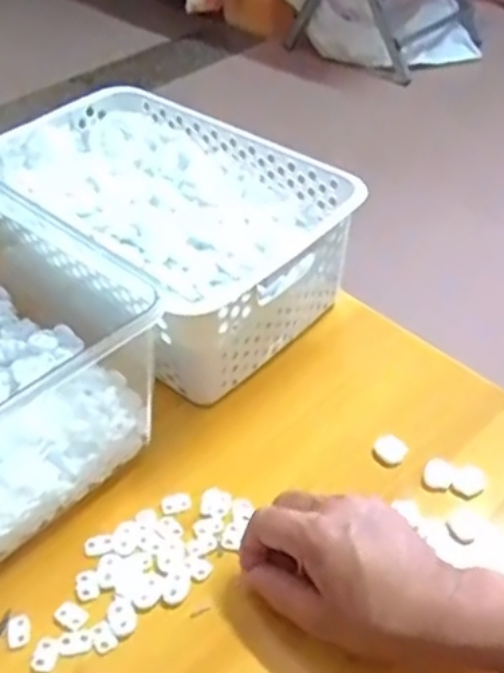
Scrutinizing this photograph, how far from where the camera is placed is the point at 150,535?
51.0 cm

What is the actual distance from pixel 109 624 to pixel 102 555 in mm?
46

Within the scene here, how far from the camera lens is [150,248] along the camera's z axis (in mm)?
592

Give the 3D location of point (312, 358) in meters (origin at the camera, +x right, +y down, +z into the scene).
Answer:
(0.052, 0.019, 0.650)

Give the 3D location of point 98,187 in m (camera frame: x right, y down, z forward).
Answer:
(-0.129, -0.126, 0.657)

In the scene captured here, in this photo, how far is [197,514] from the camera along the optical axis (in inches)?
20.50

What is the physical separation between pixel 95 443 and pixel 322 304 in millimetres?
224

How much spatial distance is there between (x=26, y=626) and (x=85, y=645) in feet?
0.130

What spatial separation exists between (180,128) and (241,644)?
1.496ft

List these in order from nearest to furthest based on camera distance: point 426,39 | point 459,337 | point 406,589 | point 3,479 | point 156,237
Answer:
point 406,589 → point 3,479 → point 156,237 → point 459,337 → point 426,39

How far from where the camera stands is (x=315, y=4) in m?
2.093

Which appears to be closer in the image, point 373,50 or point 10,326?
point 10,326

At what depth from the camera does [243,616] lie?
1.540 feet

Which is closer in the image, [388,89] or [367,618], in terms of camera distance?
[367,618]

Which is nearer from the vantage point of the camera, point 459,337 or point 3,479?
point 3,479

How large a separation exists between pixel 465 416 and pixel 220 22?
201.2 cm

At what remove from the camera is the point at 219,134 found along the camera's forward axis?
687 mm

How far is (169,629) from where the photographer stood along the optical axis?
465 mm

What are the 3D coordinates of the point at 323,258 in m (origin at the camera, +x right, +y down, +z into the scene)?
(0.057, -0.062, 0.603)

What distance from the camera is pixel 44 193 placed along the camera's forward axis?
0.651m

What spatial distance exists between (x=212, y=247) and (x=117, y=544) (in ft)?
0.757

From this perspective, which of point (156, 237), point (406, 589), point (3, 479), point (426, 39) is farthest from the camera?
point (426, 39)

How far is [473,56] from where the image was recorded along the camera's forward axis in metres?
2.137
